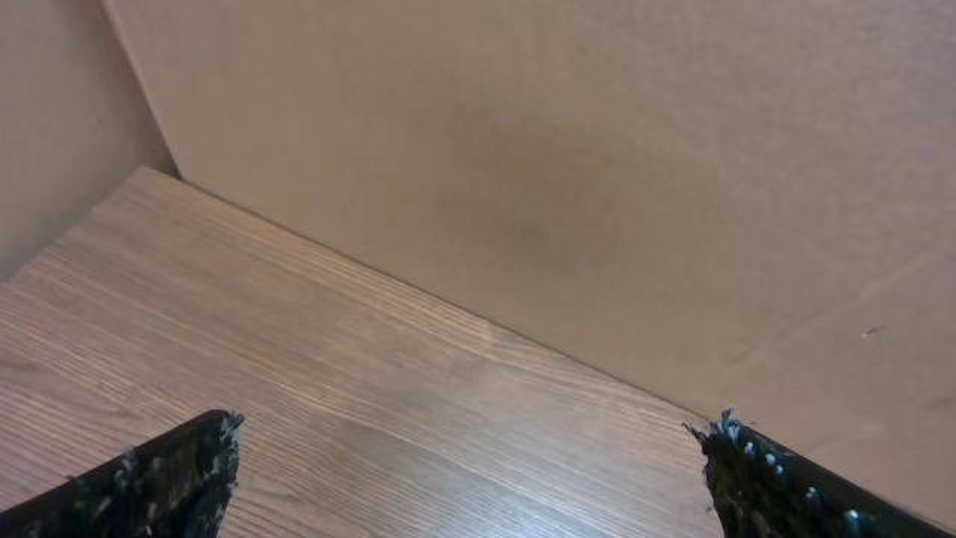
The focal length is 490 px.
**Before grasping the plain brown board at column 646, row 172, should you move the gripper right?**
yes

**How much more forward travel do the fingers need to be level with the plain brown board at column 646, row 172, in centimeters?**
Measured along the approach axis, the fingertips are short of the plain brown board at column 646, row 172 by 27.5 centimetres.

